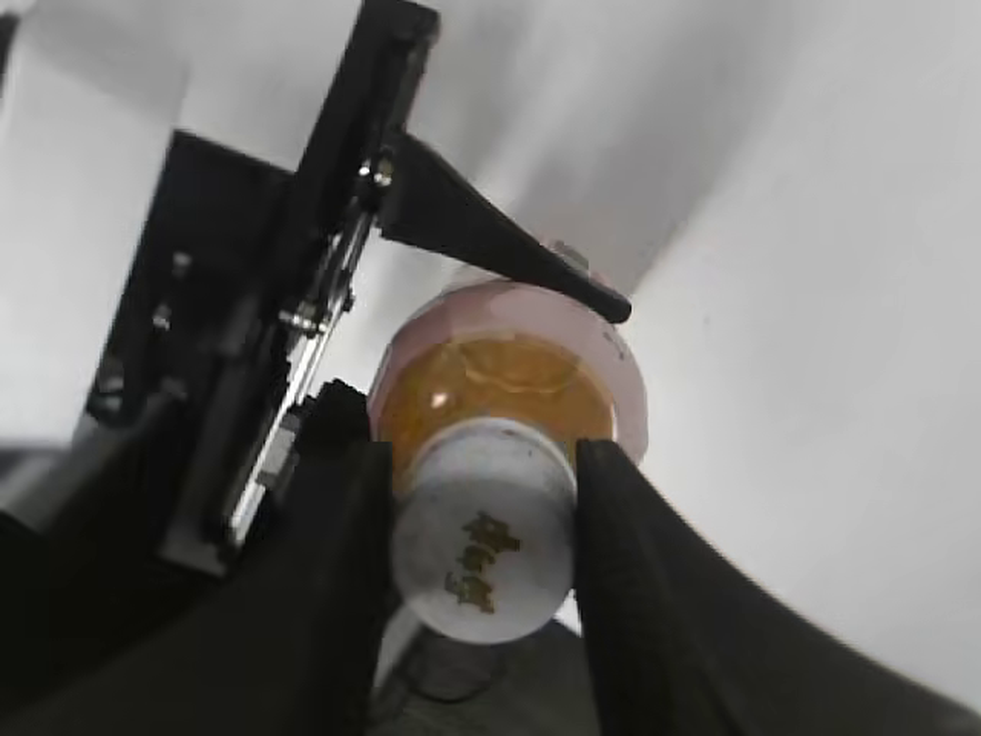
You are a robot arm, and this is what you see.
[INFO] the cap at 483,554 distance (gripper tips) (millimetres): 17
